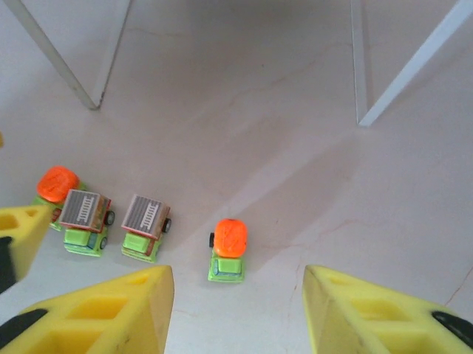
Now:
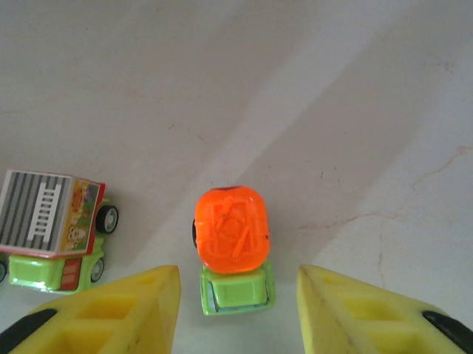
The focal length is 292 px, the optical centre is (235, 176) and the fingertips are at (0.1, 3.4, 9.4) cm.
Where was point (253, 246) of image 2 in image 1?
[239, 246]
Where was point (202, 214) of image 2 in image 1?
[219, 228]
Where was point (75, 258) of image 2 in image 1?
[153, 240]
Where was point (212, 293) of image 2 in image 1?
[217, 264]
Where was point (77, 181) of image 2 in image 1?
[165, 204]
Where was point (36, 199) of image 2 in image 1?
[146, 209]
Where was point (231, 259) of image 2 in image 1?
[229, 250]
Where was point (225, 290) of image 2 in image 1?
[223, 263]
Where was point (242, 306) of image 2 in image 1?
[229, 272]
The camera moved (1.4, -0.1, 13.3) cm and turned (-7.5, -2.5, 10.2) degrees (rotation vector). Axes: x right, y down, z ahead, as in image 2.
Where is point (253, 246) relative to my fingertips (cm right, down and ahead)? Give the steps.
Match in image 1: (239, 246)
Lens distortion: small
Without the rotation = (239, 246) rotated by (7.5, 2.5, -10.2) degrees = (260, 204)
Parallax in y = 204 - 246 = -42 px
Pixels from centre = 204 - 176 = 28 px
Depth = (focal length · move down - pixels from centre · move ahead) / parallax = (292 · (-0.1) - 28 · 13.3) / (-42) = (-29.2 - 372.4) / (-42) = -401.6 / (-42) = 9.6 cm
Right of the camera = (x - centre x) · depth / focal length = (253 - 235) · 9.6 / 292 = 0.6 cm
Down from the camera = (y - centre y) · depth / focal length = (246 - 176) · 9.6 / 292 = 2.3 cm
Offset = (right, down, depth) - fingertips = (0.6, 2.3, 9.6) - (0.1, 3.4, 9.4) = (0.5, -1.1, 0.2) cm
Is that point where the fingertips would close? maybe
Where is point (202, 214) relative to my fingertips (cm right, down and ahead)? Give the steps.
Match in image 1: (219, 228)
Lens distortion: small
Without the rotation = (219, 228) rotated by (7.5, 2.5, -10.2) degrees = (238, 190)
Parallax in x = 238 - 202 = 36 px
Pixels from centre = 238 - 235 = 3 px
Depth = (focal length · move right - pixels from centre · move ahead) / parallax = (292 · 1.4 - 3 · 13.3) / 36 = (408.8 - 39.9) / 36 = 368.9 / 36 = 10.2 cm
Right of the camera = (x - centre x) · depth / focal length = (202 - 235) · 10.2 / 292 = -1.2 cm
Down from the camera = (y - centre y) · depth / focal length = (214 - 176) · 10.2 / 292 = 1.3 cm
Offset = (right, down, depth) - fingertips = (-1.2, 1.3, 10.2) - (0.1, 3.4, 9.4) = (-1.3, -2.1, 0.8) cm
Is that point where the fingertips would close? no
